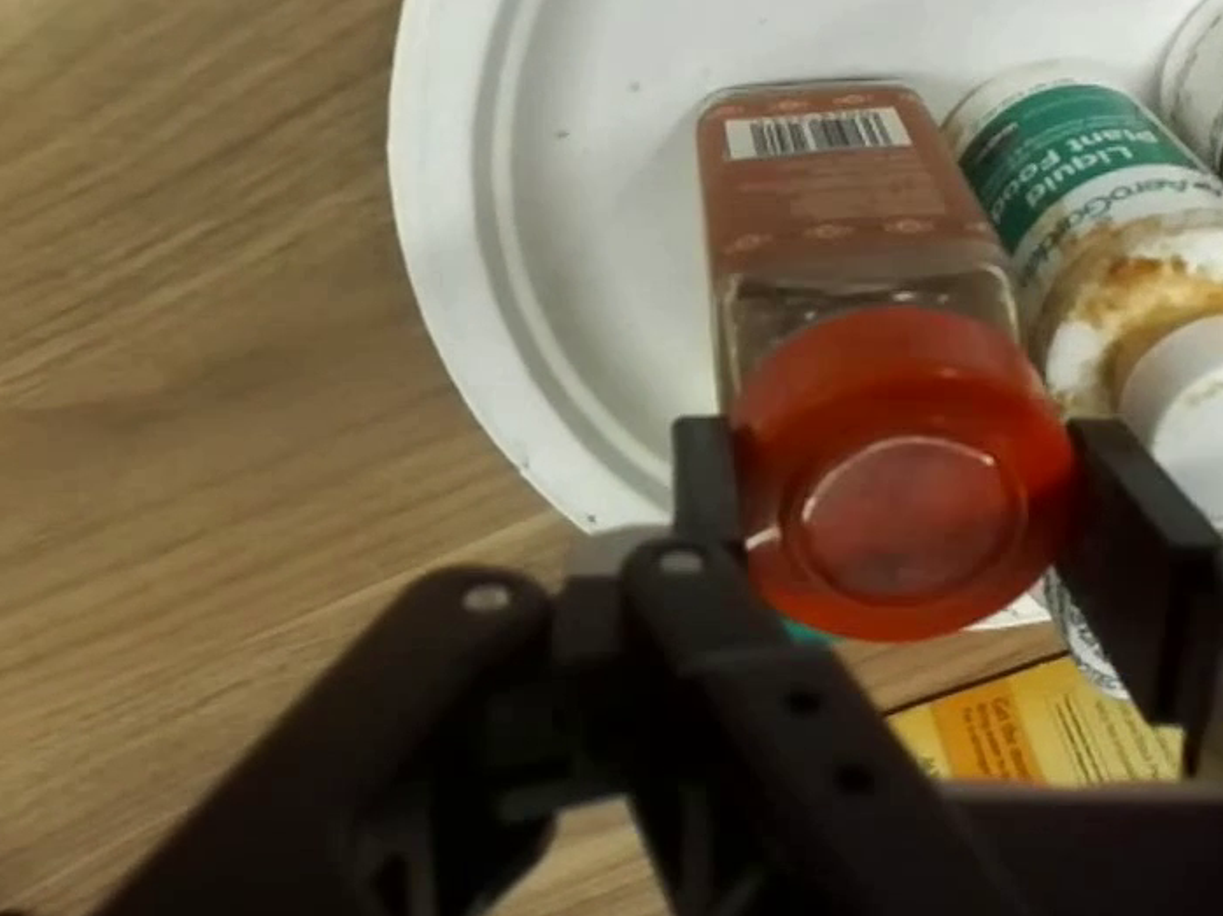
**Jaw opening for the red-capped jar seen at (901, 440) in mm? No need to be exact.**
39 millimeters.

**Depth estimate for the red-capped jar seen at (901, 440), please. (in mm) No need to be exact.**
152 millimeters.

